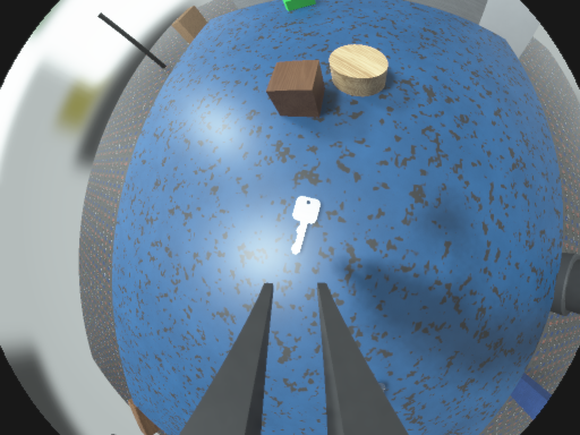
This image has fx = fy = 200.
So how far is the cylinder @ <358, 69> from the spot at <207, 324>?
a: 19.7cm b: 31.5cm
-> b
From this vantage point, how far off is the block @ <297, 88>?
a: 7.9cm b: 14.4cm c: 2.4cm d: 4.4cm
-> b
In three-dimensional space, how far apart are the key @ <305, 218> and the spot at <454, 271>?
a: 32.4cm b: 15.0cm
-> b
Give the depth of the cylinder @ <358, 69> relative to the camera.
a: 14.6cm b: 7.9cm
-> a
